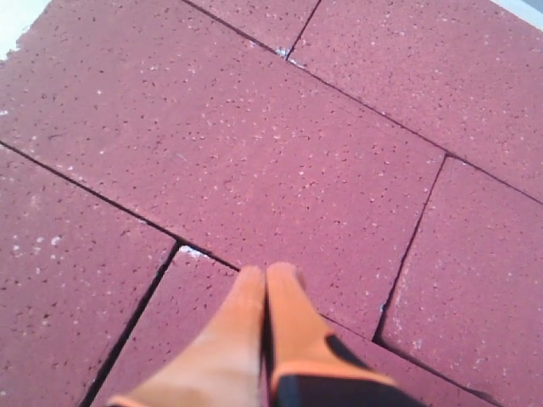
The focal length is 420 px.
Query: Of the spot at pixel <126, 330> and the spot at pixel <153, 28>, is the latter farther from the camera?
Result: Yes.
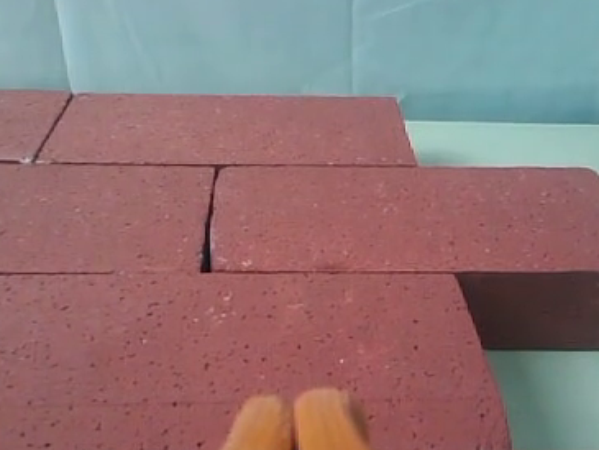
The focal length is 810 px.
Query: Of the spot at pixel <576, 238> and the spot at pixel <91, 373>, is the latter farther from the camera?
Result: No.
